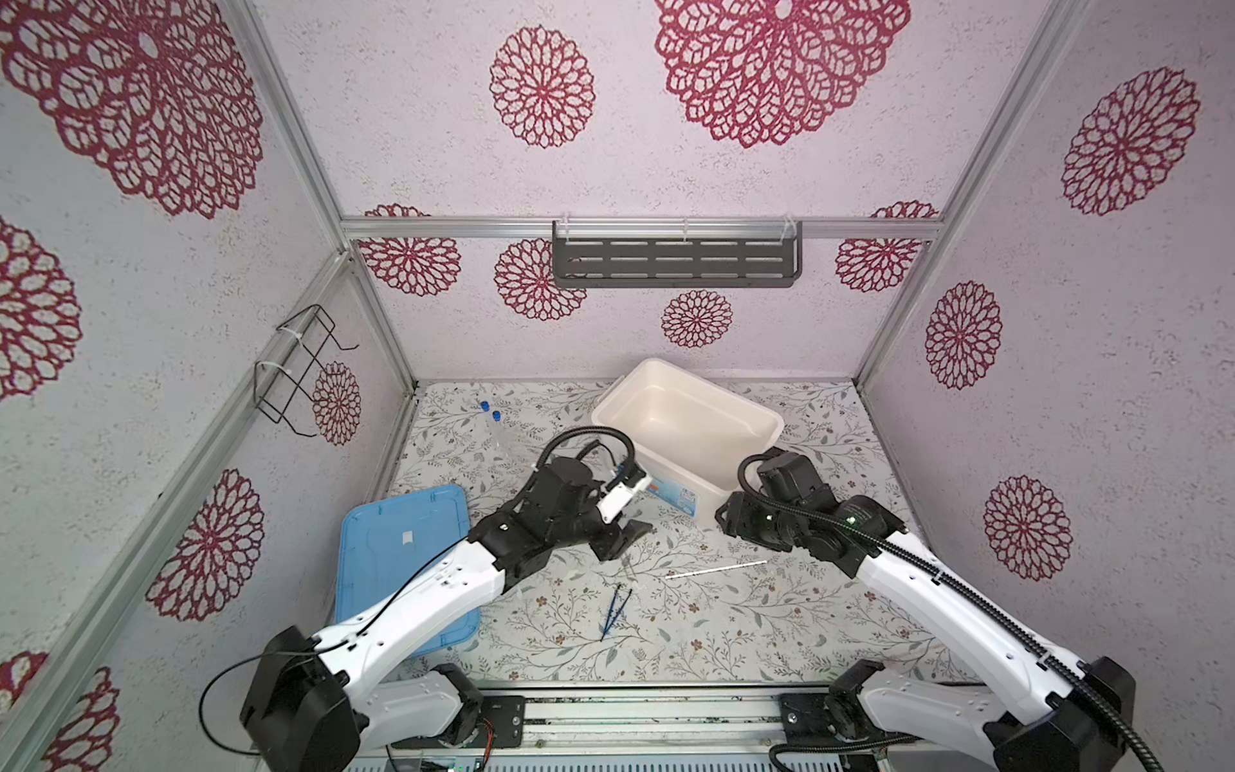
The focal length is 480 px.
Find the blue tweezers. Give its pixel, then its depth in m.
(610, 619), 0.857 m
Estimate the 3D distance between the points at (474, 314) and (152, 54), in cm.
62.2
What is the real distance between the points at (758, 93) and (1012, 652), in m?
0.841
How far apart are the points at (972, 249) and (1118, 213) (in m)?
0.272
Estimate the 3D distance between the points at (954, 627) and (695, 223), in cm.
78.3
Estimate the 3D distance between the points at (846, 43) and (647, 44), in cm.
30.8
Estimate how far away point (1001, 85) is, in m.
0.780
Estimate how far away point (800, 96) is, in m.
0.793
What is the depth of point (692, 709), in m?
0.789
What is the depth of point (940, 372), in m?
1.004
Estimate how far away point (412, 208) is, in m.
0.935
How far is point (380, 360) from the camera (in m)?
1.171
